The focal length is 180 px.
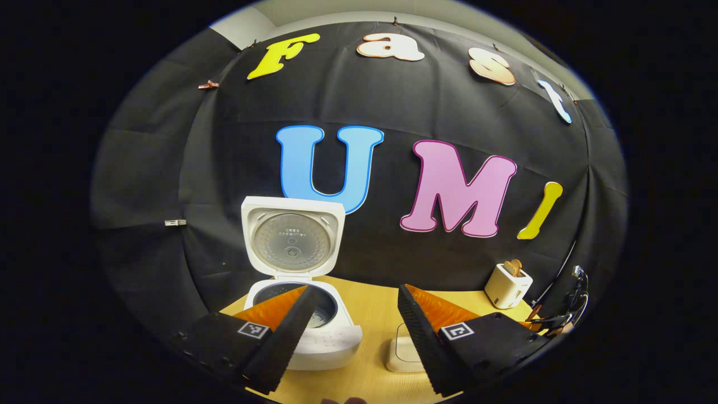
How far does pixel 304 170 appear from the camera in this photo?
534mm

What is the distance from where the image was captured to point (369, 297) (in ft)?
2.048

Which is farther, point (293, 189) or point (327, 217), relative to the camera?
point (293, 189)

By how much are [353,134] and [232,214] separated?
614 millimetres

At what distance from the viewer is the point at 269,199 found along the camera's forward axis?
14.57 inches

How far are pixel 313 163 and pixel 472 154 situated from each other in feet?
1.584

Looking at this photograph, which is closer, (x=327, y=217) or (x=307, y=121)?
(x=327, y=217)

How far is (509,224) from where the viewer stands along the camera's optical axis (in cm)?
48.3

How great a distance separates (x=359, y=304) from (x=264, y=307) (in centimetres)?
59.8

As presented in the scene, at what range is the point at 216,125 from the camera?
534mm

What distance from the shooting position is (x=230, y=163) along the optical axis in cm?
57.1

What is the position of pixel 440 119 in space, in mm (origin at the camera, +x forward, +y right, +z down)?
(438, 237, -275)

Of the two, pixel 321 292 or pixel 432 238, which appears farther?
pixel 432 238

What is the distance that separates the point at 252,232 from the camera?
36.9 cm

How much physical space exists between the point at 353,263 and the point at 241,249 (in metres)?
0.529

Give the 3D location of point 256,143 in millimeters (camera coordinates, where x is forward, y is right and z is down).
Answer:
(536, -362, -238)

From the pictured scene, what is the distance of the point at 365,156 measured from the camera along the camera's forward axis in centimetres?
50.0
